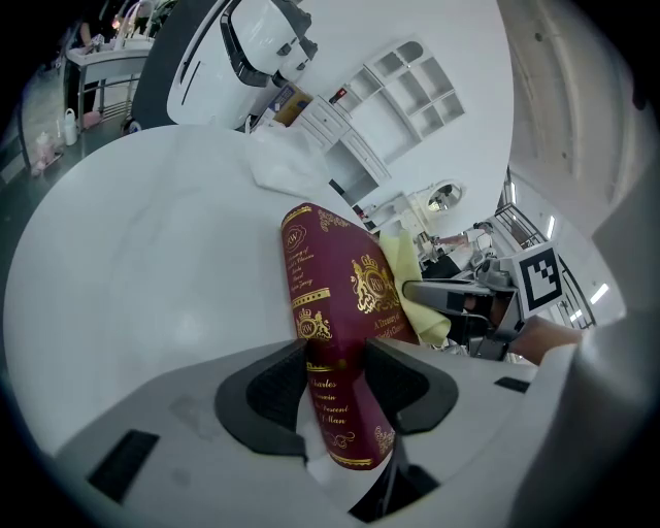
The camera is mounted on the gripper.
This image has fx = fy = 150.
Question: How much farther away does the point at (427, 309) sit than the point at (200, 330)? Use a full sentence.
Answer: The point at (427, 309) is more remote from the camera than the point at (200, 330) by 0.098 m.

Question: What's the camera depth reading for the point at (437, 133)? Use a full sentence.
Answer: Seen from the camera, the point at (437, 133) lies at a depth of 1.270 m.

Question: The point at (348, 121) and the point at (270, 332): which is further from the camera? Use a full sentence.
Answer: Looking at the point at (348, 121) and the point at (270, 332), the one further back is the point at (348, 121).

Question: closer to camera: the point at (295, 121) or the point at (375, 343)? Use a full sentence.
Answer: Between the point at (295, 121) and the point at (375, 343), the one that comes first in depth is the point at (375, 343).

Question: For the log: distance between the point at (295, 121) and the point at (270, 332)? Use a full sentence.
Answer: Taking depth into account, the point at (295, 121) and the point at (270, 332) are 1.592 m apart.

